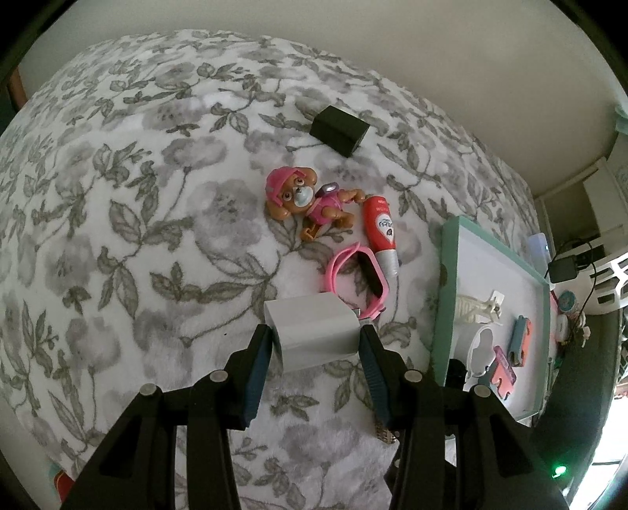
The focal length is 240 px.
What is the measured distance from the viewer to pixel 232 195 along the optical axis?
0.194 metres

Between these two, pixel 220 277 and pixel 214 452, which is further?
pixel 220 277

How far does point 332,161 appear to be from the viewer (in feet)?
0.762

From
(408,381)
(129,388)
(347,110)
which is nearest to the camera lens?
(408,381)

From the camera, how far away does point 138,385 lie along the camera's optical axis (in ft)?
0.441

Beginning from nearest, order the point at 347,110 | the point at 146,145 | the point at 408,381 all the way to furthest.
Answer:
the point at 408,381 < the point at 146,145 < the point at 347,110

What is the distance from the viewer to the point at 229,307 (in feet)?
0.564

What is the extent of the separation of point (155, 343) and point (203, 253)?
0.081 meters

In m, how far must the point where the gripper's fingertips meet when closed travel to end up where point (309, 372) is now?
0.064

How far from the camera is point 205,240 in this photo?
0.179 metres

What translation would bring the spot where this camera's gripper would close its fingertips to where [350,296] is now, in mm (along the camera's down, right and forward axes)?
(-12, 32, 71)

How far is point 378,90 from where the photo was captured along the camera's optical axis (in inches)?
11.84

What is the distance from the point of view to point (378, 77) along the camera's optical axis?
31.8cm

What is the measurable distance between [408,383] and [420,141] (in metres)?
0.337

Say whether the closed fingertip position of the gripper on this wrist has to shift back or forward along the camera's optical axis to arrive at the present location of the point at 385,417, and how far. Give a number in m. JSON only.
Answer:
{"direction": "back", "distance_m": 0.064}

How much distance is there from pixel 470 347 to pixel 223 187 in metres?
0.272

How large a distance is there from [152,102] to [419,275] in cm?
37.5

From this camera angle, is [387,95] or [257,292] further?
[387,95]

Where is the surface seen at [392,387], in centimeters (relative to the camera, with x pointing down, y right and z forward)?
(4.0, 2.7, 7.2)

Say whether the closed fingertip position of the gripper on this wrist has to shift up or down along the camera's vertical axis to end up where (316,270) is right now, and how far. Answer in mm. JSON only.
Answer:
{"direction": "up", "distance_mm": 34}

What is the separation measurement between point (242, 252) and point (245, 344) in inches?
2.80

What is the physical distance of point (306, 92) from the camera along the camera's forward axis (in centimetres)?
25.4

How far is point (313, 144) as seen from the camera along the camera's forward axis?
0.761 ft

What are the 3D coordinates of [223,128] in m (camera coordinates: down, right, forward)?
(-0.147, -0.094, 0.209)

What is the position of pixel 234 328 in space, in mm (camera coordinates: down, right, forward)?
(44, -58, 169)

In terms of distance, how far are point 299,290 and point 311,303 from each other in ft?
0.212

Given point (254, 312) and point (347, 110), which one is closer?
point (254, 312)
